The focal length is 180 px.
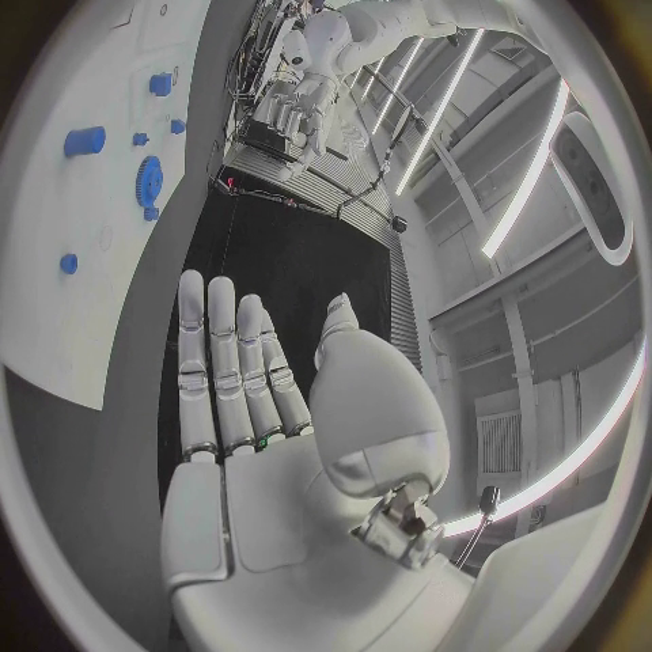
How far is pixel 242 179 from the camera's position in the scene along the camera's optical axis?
84.1 cm

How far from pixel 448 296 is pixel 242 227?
2762mm

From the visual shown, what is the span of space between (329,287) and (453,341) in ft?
6.773

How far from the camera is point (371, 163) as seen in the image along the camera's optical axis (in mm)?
2223

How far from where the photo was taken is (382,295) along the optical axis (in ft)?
4.347

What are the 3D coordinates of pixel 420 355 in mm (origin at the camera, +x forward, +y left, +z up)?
(1657, -1012, -231)

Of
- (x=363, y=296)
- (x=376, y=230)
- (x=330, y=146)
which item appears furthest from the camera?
(x=376, y=230)

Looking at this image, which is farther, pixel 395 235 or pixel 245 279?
pixel 395 235

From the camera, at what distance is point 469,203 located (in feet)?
5.249

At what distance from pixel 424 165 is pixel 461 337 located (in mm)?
2503

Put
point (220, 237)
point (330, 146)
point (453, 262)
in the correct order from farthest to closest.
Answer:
point (453, 262)
point (220, 237)
point (330, 146)

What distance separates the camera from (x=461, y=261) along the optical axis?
7.272 feet

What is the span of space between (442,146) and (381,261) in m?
2.183

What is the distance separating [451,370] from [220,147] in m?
2.660

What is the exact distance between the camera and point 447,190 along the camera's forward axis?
225.6 cm

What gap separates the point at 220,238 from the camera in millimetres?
807

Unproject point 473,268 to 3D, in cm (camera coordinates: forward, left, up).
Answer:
(204.1, -223.2, 67.5)

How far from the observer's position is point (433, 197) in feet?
8.246

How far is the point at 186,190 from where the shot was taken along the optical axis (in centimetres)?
33.5

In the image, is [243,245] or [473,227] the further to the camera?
[473,227]

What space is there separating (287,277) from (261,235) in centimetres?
23.5

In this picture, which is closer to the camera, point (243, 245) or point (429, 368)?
point (243, 245)

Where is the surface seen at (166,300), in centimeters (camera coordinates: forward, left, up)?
(35.9, 37.8, 5.1)
